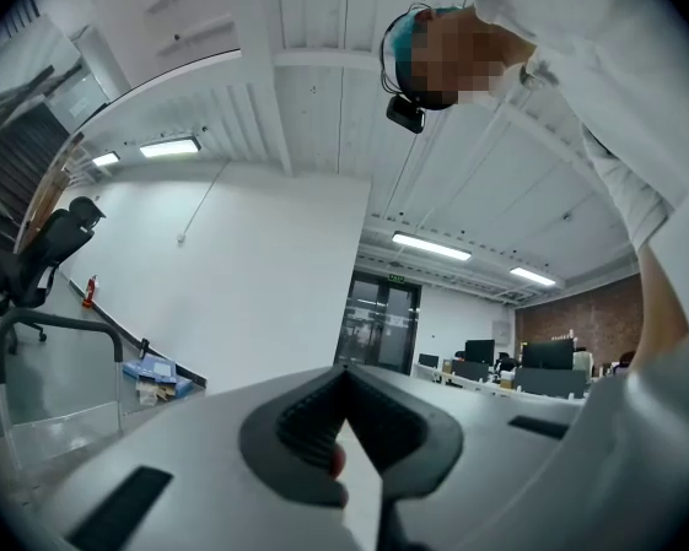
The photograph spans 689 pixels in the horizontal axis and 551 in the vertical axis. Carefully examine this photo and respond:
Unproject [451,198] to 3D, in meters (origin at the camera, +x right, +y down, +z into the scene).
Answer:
(1.296, -0.947, 1.966)

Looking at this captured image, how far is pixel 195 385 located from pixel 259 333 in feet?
2.585

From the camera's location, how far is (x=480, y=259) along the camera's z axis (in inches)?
104.76

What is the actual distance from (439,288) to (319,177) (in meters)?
3.887

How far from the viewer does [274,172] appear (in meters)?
1.997

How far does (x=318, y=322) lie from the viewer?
154.4 centimetres

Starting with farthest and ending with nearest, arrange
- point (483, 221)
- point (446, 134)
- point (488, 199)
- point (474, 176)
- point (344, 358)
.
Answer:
point (344, 358), point (483, 221), point (488, 199), point (474, 176), point (446, 134)

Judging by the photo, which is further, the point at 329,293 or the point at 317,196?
the point at 317,196

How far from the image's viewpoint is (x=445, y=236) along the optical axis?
2699 millimetres

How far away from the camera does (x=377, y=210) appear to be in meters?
2.572

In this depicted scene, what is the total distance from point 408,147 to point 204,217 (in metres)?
2.281

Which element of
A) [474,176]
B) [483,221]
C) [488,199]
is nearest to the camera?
[474,176]

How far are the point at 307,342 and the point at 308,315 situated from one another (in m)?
0.228

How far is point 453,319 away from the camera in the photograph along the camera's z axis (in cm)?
417.1

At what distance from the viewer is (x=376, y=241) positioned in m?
3.397

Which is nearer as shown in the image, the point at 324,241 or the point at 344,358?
the point at 324,241

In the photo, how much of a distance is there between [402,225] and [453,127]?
1.603 m

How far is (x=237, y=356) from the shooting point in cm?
139.2

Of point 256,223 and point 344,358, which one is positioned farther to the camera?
point 344,358

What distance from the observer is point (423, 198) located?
2.114m

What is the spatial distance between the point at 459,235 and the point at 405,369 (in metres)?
3.148

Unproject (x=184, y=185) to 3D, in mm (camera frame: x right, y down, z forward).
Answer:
(-2120, -1187, 1877)

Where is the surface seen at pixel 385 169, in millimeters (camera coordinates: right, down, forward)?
(448, -1183, 1875)
